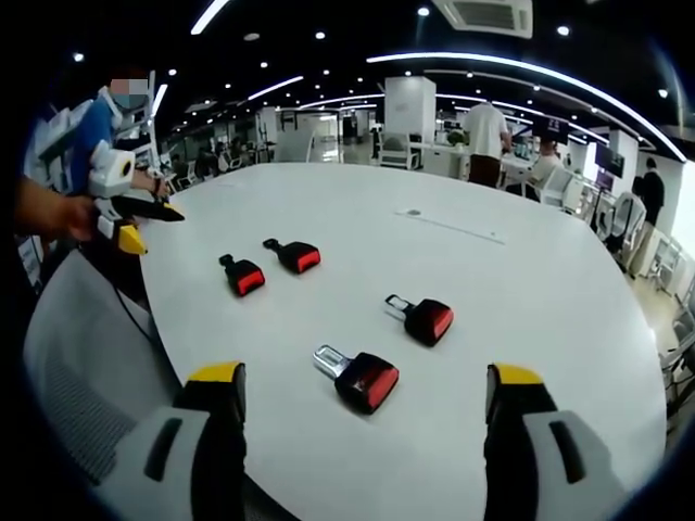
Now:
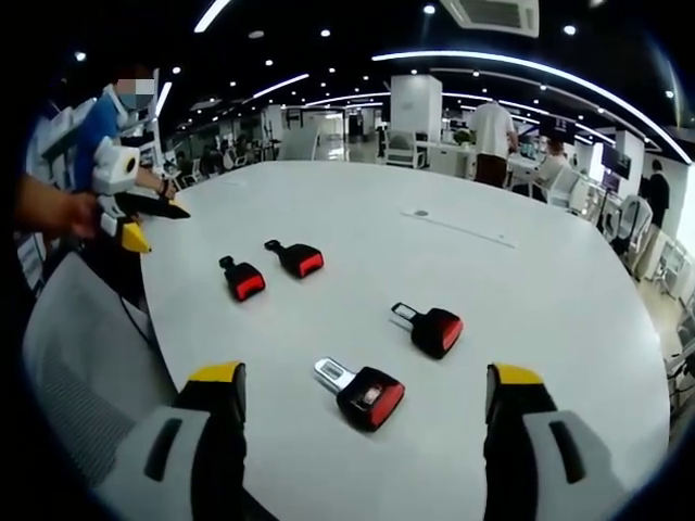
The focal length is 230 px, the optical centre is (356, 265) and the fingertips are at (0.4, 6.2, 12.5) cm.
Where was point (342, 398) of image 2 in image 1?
[340, 383]
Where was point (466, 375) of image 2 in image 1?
[458, 360]
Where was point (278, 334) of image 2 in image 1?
[278, 327]
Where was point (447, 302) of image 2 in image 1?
[438, 294]
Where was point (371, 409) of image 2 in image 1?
[368, 391]
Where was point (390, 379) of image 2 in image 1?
[385, 363]
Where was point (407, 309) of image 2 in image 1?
[400, 301]
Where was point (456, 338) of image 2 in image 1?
[447, 326]
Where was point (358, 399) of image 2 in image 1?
[355, 383]
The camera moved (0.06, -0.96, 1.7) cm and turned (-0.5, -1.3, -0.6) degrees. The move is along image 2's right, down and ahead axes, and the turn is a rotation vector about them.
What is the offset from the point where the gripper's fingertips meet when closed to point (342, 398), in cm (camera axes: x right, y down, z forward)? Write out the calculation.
Same point in image 1: (340, 383)
Lens distortion: too large to triangulate
Estimated depth ≈ 17.5 cm
Right of the camera ≈ -1.2 cm
Down from the camera ≈ 11.5 cm
From the fingertips = (right, down, depth) − fingertips = (-1.2, 11.5, 17.5) − (0.4, 6.2, 12.5) = (-1.6, 5.3, 5.0) cm
Between the fingers? no
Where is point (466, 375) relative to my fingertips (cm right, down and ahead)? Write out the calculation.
Same point in image 1: (458, 360)
Lens distortion: too large to triangulate
Estimated depth ≈ 20.6 cm
Right of the camera ≈ 11.7 cm
Down from the camera ≈ 11.7 cm
From the fingertips = (right, down, depth) − fingertips = (11.7, 11.7, 20.6) − (0.4, 6.2, 12.5) = (11.3, 5.5, 8.1) cm
Between the fingers? no
